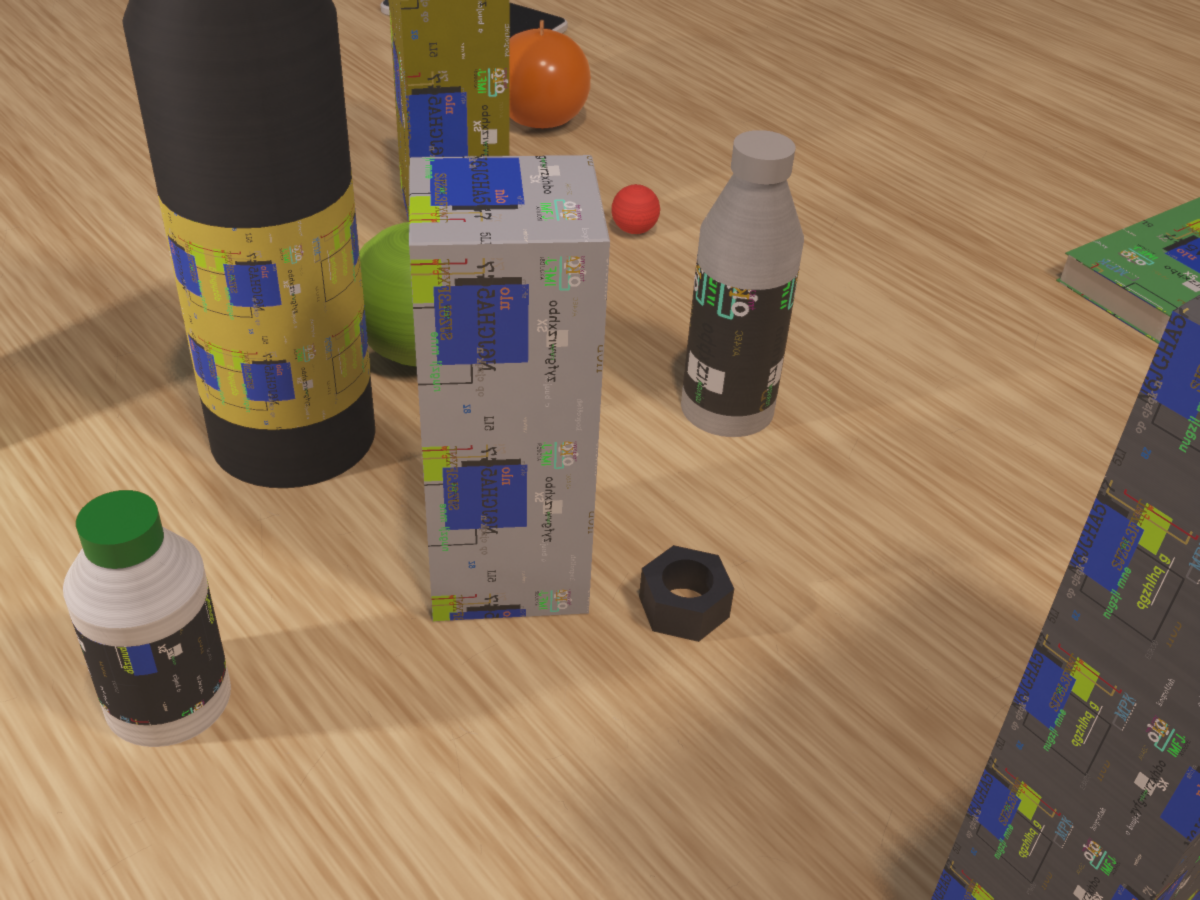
Operator: Which of these two is further from the camera: the nut seen at (x=681, y=609), the box seen at (x=508, y=378)?
a: the box b: the nut
Robot: b
Operator: Which has more distance from the camera: the surface at (x=183, y=680) or the surface at (x=327, y=476)?
a: the surface at (x=183, y=680) b: the surface at (x=327, y=476)
Robot: b
Operator: Which is more close to camera, the bottle seen at (x=744, y=291) or the surface at (x=763, y=885)?
a: the surface at (x=763, y=885) b: the bottle seen at (x=744, y=291)
Robot: a
Operator: Please compute the straight-line distance between the nut seen at (x=681, y=609) and the surface at (x=327, y=476).
a: 12.8 cm b: 20.5 cm c: 33.0 cm
Robot: b
Operator: How much more remote from the camera is the surface at (x=521, y=22) than the surface at (x=489, y=590)?
a: 28.2 cm b: 51.0 cm
Robot: b
Operator: Of the surface at (x=682, y=545) and the surface at (x=751, y=90), is the latter farther from the camera?
a: Yes b: No
Robot: a
